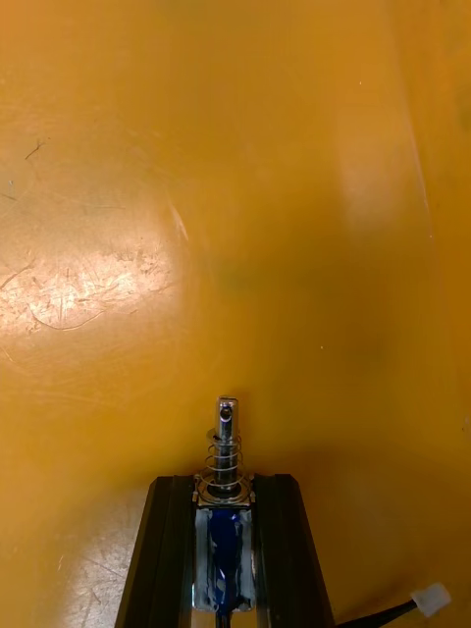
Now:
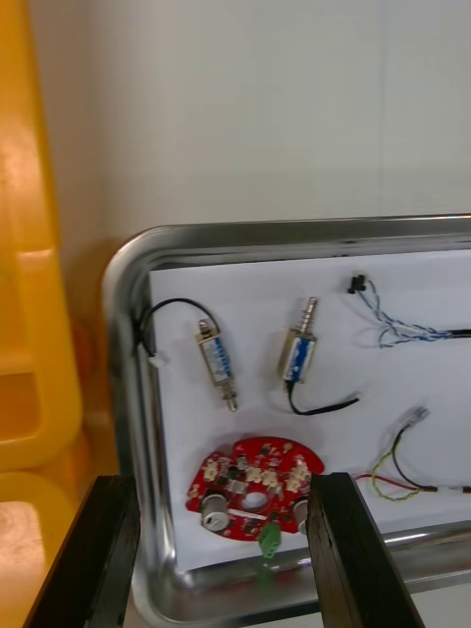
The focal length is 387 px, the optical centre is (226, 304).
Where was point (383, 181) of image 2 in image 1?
out of view
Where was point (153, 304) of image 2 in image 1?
out of view
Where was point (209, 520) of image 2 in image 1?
out of view
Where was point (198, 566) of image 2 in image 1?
out of view
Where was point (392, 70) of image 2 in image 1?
out of view
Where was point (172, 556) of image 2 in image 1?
out of view
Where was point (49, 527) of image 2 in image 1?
out of view
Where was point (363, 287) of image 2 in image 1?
out of view
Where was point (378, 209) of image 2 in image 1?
out of view
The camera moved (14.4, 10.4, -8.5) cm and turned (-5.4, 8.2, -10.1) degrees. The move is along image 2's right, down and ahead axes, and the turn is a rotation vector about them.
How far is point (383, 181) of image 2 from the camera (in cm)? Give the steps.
In image 1: out of view, so can't triangulate
Estimated depth ~ 23.7 cm
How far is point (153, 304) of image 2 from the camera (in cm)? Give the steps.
In image 1: out of view, so can't triangulate
Estimated depth ~ 22.5 cm
